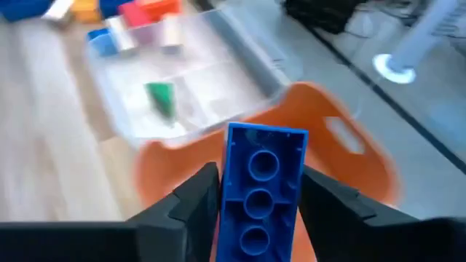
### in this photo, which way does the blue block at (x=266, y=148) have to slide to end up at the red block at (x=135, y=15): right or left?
left

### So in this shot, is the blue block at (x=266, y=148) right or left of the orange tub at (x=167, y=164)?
right

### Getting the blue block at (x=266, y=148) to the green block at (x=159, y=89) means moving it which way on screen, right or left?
left

